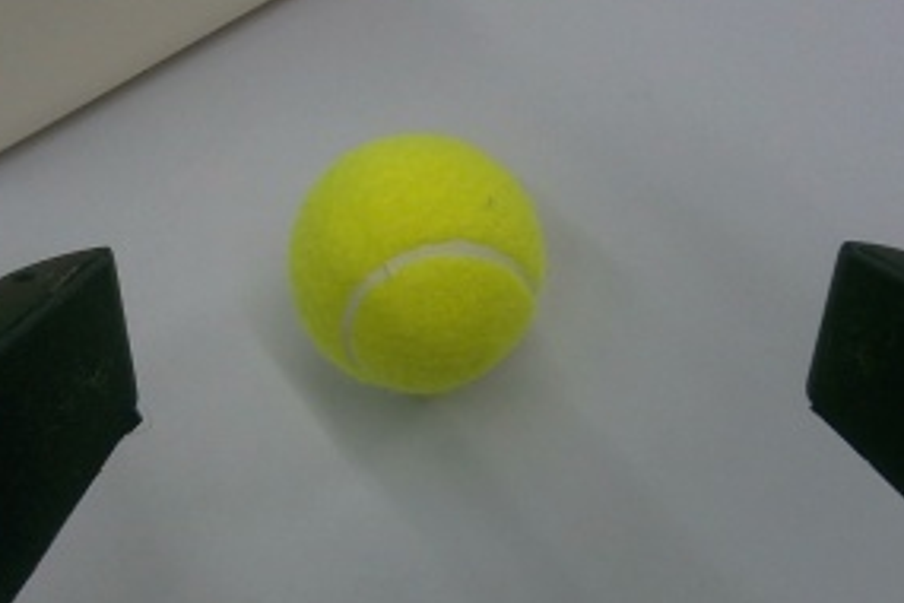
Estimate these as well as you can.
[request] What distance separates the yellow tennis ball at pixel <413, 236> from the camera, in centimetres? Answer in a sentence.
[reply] In camera coordinates, the yellow tennis ball at pixel <413, 236> has a depth of 15.3 centimetres.
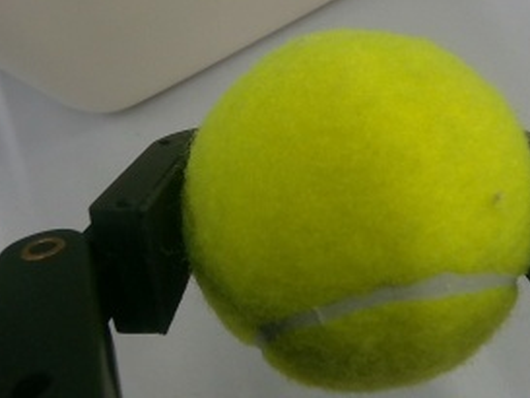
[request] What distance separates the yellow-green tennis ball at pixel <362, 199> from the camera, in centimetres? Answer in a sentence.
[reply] In camera coordinates, the yellow-green tennis ball at pixel <362, 199> has a depth of 6.6 centimetres.
